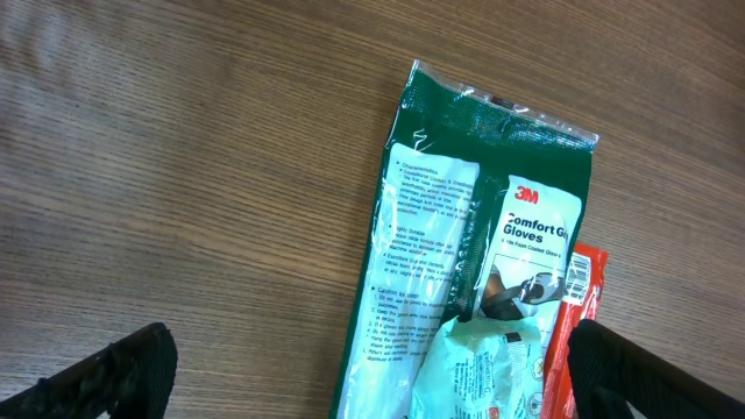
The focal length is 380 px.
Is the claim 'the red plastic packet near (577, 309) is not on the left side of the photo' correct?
yes
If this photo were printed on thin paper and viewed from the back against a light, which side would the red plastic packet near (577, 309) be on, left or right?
left
